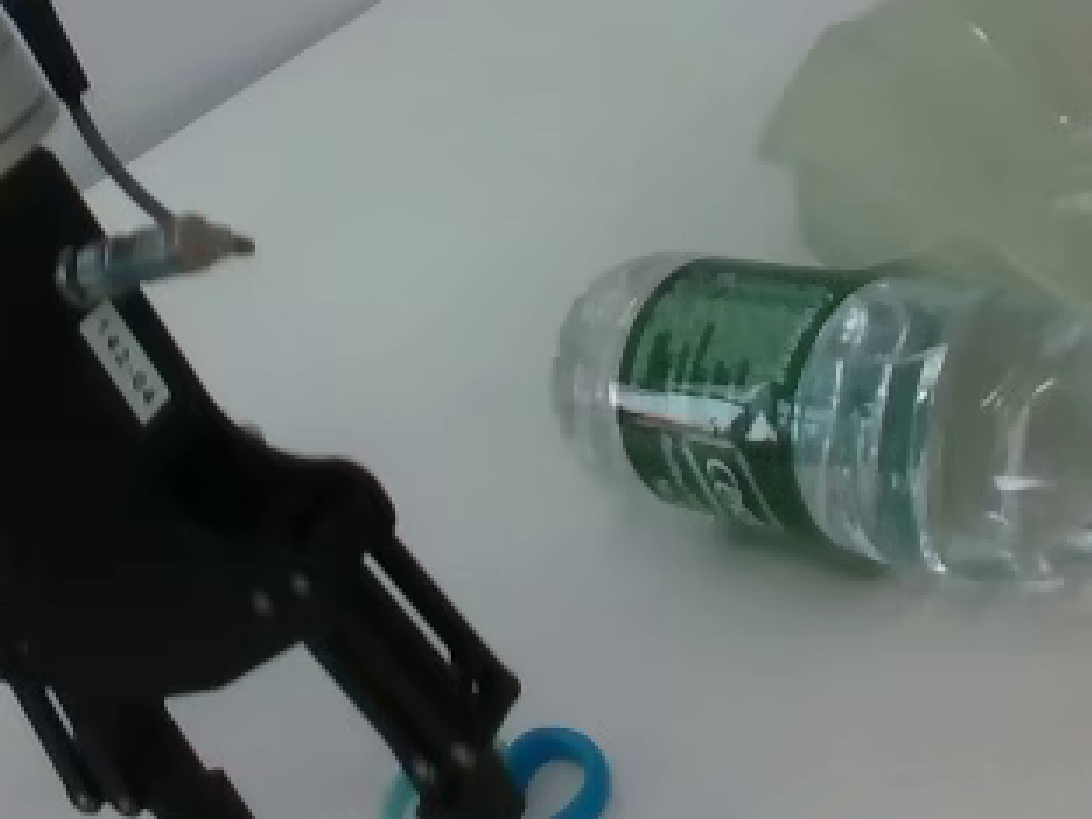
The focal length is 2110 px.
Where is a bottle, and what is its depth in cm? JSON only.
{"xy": [939, 435], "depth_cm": 41.6}
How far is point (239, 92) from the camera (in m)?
0.947
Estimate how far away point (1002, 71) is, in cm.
56.5
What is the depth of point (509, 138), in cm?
75.6
